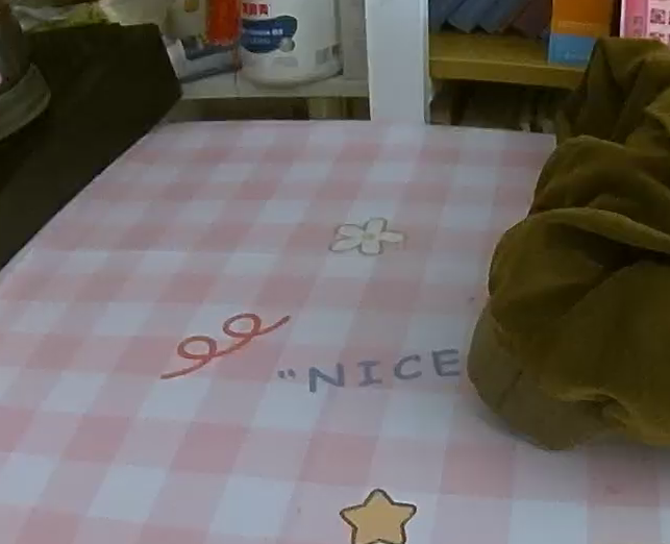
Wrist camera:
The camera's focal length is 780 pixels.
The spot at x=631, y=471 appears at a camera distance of 0.258 m.
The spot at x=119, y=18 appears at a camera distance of 0.636 m.
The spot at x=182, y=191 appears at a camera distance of 0.489 m.
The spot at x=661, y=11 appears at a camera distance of 0.440 m.
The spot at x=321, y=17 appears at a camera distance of 0.591 m.
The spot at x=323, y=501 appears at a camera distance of 0.267 m.
